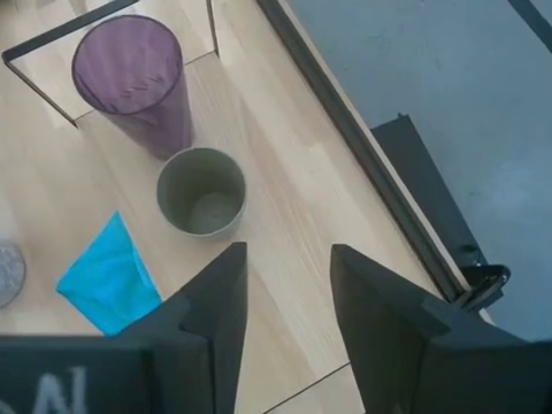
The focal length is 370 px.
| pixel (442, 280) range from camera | 18.1 in |
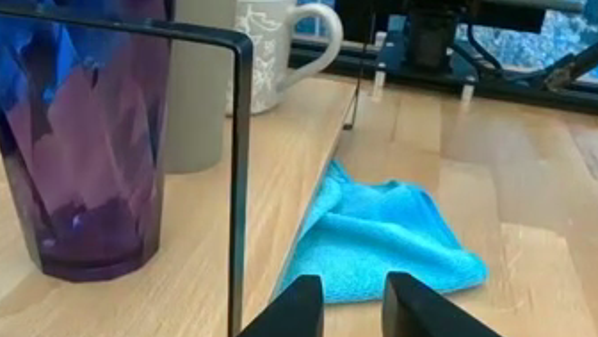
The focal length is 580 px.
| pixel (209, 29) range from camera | 6.1 in |
